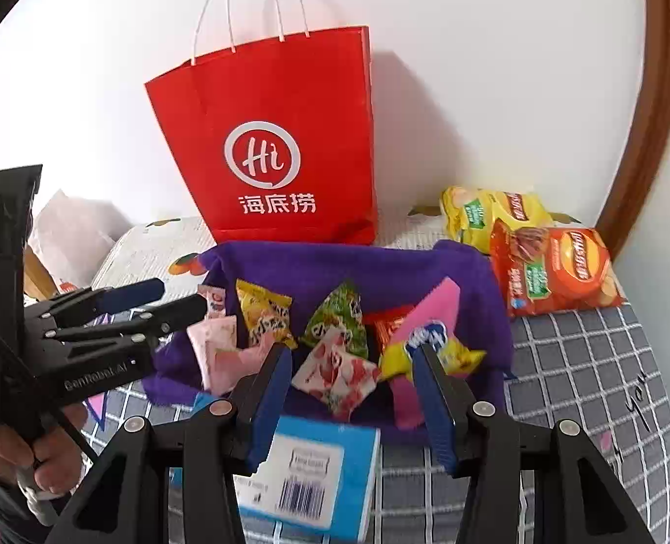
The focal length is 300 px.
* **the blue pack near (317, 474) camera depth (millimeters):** 175
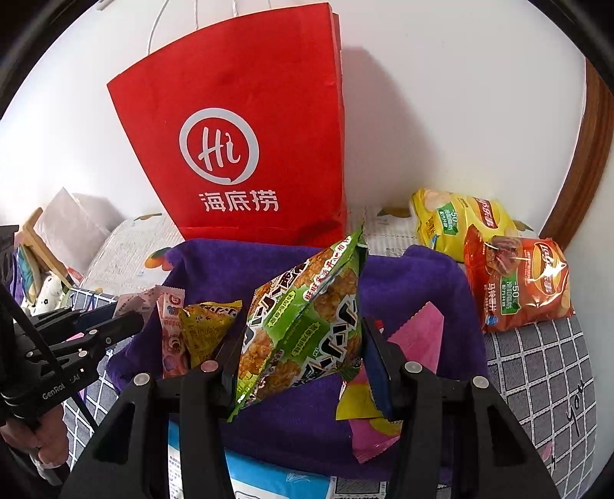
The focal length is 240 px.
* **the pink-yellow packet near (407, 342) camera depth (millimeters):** 139
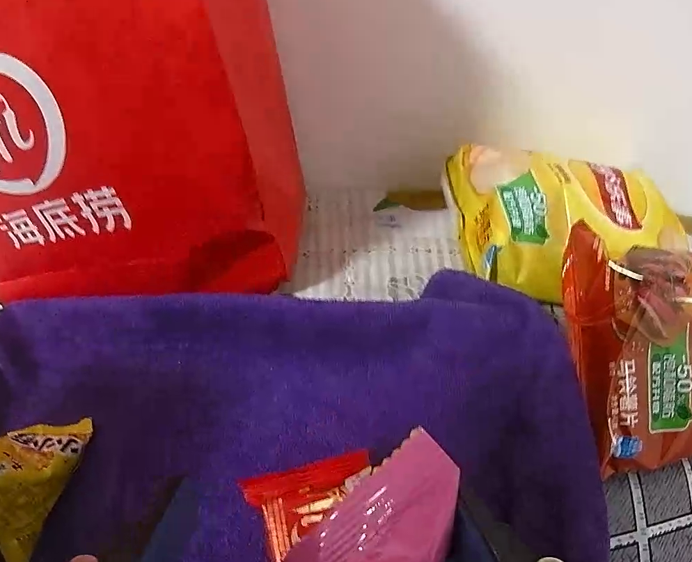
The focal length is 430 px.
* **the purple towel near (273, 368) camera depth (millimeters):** 208
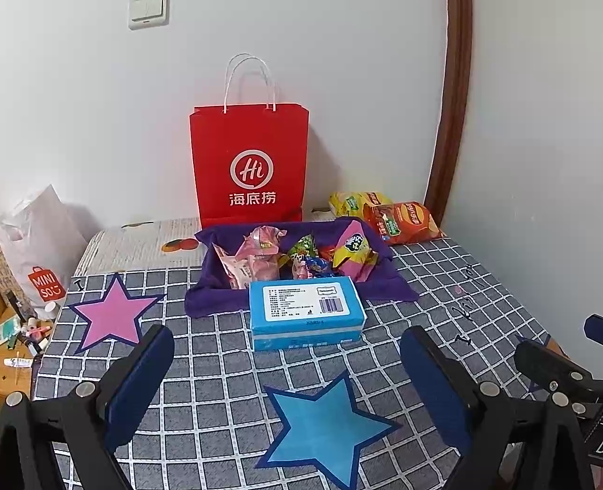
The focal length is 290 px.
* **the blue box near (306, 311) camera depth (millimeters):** 384
